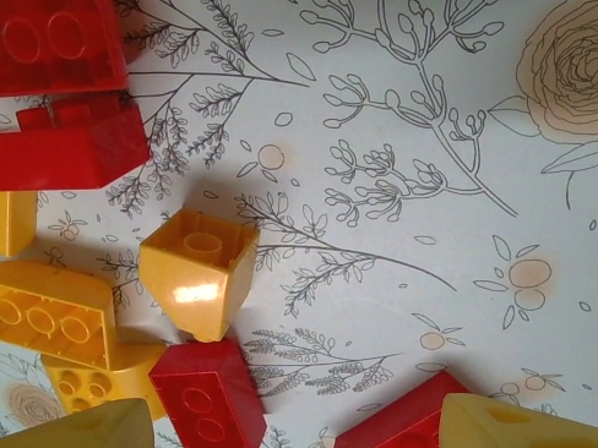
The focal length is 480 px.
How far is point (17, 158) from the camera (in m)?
0.149
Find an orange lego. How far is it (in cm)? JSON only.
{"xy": [197, 260], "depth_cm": 15.3}
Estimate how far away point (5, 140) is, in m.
0.147
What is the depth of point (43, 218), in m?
0.198
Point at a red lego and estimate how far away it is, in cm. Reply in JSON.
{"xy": [201, 380], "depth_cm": 18.5}
